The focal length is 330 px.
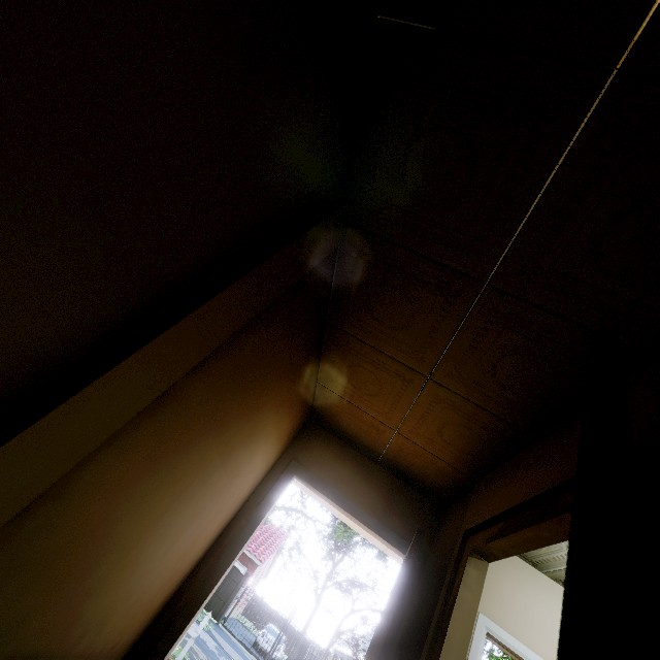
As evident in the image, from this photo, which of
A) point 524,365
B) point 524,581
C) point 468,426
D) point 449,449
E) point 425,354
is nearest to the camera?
point 524,365

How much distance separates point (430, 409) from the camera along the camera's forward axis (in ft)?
9.52

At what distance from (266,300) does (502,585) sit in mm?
3854

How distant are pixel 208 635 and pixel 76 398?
19877mm

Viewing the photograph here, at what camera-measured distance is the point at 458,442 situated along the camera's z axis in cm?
296

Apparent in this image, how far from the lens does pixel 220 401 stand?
6.52 ft

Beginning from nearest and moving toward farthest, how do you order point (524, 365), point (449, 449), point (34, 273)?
point (34, 273) → point (524, 365) → point (449, 449)

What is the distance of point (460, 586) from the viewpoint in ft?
7.86

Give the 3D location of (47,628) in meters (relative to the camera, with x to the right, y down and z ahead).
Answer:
(-1.37, 1.45, 1.60)

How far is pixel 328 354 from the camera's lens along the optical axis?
3250mm

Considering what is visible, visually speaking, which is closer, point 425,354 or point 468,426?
point 425,354

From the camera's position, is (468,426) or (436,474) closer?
(468,426)

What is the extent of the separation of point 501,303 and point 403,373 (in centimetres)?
108

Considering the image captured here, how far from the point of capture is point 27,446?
3.22ft

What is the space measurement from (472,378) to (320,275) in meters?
1.35

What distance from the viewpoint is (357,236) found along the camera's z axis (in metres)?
2.23

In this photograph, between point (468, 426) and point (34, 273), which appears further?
point (468, 426)

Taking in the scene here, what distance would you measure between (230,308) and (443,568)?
2.96 m

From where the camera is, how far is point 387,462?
3930mm

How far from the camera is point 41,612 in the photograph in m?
1.50

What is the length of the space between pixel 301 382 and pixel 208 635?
1836 centimetres

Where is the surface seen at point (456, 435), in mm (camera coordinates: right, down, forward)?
(1117, 935, 2918)

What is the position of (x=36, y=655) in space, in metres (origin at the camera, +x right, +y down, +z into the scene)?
(-1.44, 1.60, 1.62)
